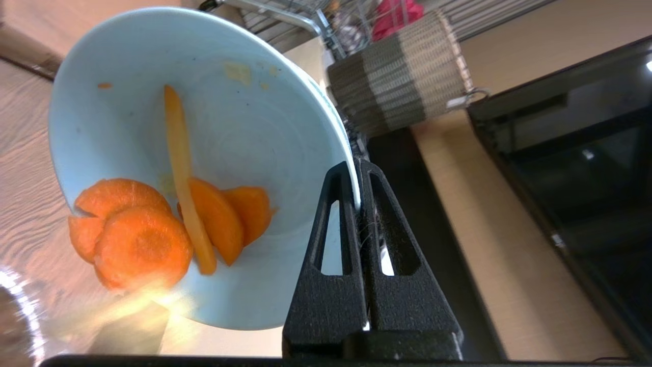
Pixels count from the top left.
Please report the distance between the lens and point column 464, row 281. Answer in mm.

799

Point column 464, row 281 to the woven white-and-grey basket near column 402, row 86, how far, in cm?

54.7

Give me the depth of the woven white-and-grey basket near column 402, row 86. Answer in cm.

92.8

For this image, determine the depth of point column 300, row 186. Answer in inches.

6.2

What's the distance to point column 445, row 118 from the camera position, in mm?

1161

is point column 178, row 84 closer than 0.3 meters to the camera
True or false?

True

